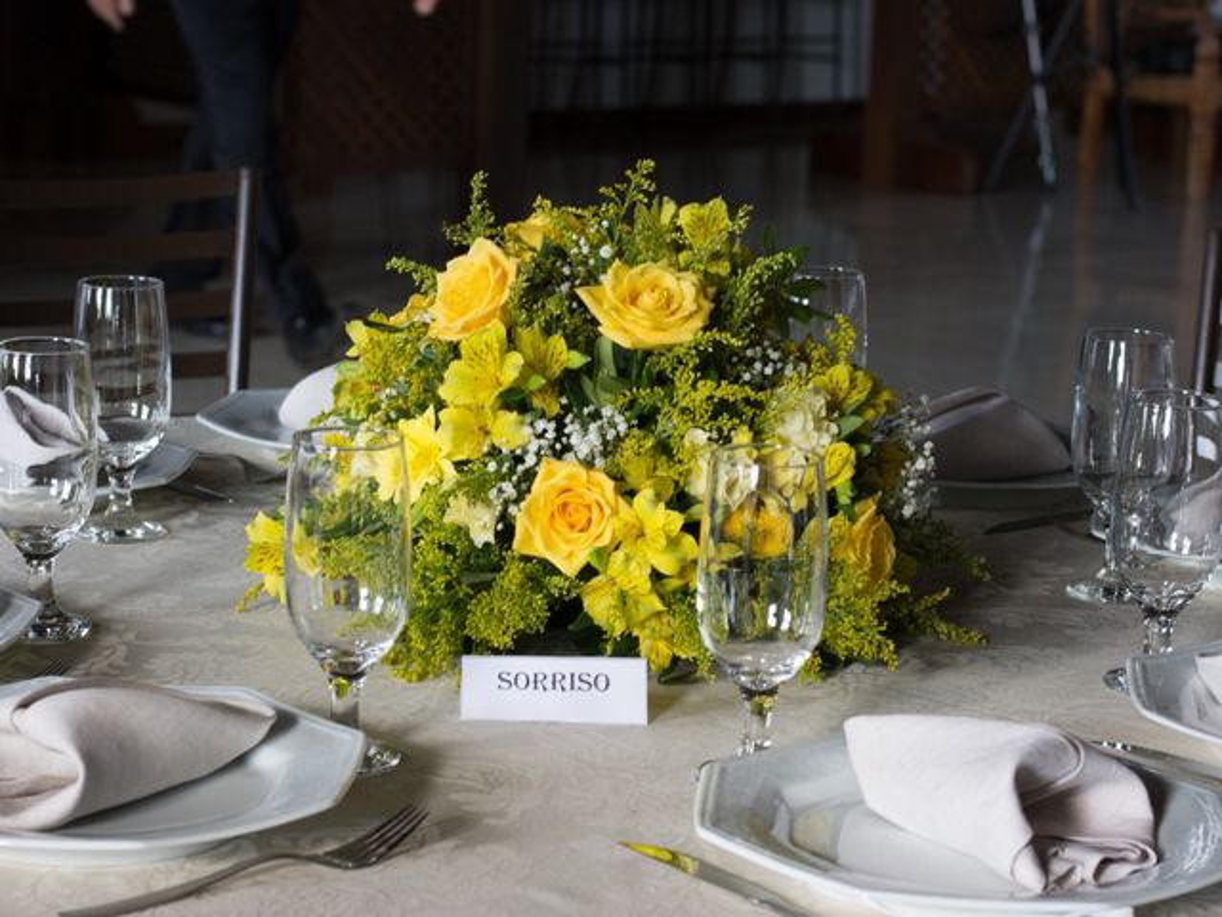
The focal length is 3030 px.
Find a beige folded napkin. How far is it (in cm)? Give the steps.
Pixel: (1005, 795)
Endpoints: (848, 746), (1154, 849)
Size in the image = √((1154 - 848)² + (849 - 746)²) = 323 px
Actual size ≈ 14.9 cm
Distance = focal length · actual size / size in the image = 3030 · 14.9 / 323 = 139.8 cm
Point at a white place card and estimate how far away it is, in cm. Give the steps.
Pixel: (554, 688)
Endpoints: (463, 686), (648, 692)
Size in the image = √((648 - 463)² + (692 - 686)²) = 185 px
Actual size ≈ 9.5 cm
Distance = focal length · actual size / size in the image = 3030 · 9.5 / 185 = 155.6 cm
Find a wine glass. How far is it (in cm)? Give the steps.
Pixel: (346, 562)
Endpoints: (342, 428), (361, 772)
Size in the image = √((361 - 342)² + (772 - 428)²) = 345 px
Actual size ≈ 16.3 cm
Distance = focal length · actual size / size in the image = 3030 · 16.3 / 345 = 143.2 cm
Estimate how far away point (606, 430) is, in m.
1.60
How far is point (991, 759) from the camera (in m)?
1.40
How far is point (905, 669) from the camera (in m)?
1.65
